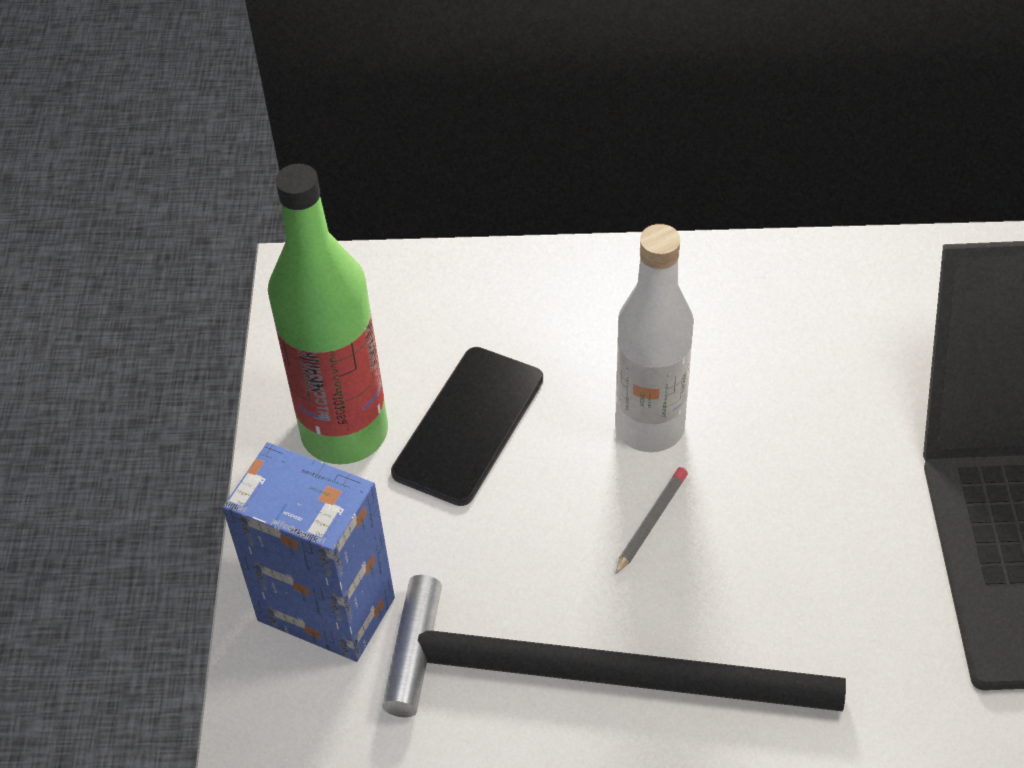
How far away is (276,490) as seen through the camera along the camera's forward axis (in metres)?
1.179

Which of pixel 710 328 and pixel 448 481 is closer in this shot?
pixel 448 481

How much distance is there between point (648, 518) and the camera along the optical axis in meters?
1.336

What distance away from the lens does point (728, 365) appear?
1443 mm

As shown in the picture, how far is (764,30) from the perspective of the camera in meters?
1.615

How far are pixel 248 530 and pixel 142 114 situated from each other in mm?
1765

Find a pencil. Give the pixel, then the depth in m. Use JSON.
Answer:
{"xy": [651, 518], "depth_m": 1.336}

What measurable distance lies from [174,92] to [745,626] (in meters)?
1.856

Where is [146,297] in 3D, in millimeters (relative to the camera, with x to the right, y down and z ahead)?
(-564, -134, 2540)

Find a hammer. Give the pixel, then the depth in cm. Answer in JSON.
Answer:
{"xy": [580, 664], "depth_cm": 124.0}

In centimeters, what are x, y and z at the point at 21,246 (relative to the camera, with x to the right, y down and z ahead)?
(-78.0, -21.9, 261.5)

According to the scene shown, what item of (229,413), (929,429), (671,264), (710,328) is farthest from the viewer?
(229,413)

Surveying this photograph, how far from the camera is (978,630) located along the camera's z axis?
1260mm

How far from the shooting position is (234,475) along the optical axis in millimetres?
1388

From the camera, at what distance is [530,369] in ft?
4.714

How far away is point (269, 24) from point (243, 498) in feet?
2.003

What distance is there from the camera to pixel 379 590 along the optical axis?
1.267 m

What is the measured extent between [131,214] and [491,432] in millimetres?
1424

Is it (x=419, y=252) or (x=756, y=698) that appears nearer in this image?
(x=756, y=698)
